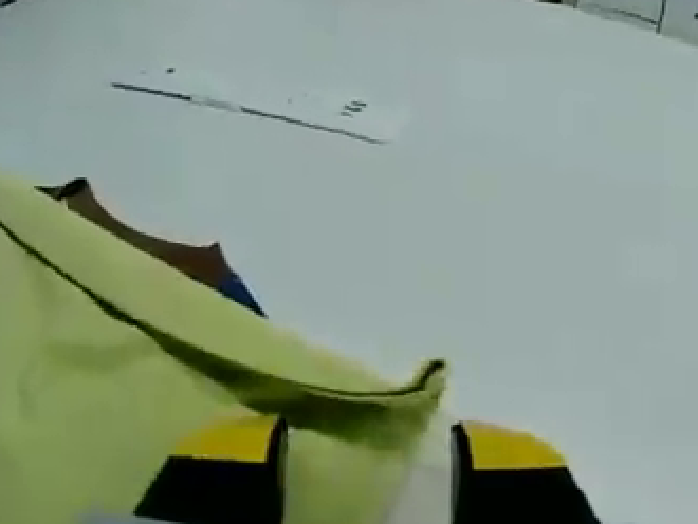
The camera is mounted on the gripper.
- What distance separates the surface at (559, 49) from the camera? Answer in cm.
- ~43.9 cm.
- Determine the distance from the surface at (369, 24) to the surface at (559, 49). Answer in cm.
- ~23.3 cm.
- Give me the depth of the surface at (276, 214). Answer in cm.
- ~22.8 cm.
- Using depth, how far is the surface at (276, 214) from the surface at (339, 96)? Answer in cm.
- ~14.8 cm.
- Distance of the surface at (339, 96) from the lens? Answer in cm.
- ~32.9 cm.
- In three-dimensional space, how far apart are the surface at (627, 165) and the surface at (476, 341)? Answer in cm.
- ~19.7 cm.
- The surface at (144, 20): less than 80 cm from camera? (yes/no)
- Yes.
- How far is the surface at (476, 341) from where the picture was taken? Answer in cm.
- ~17.2 cm.
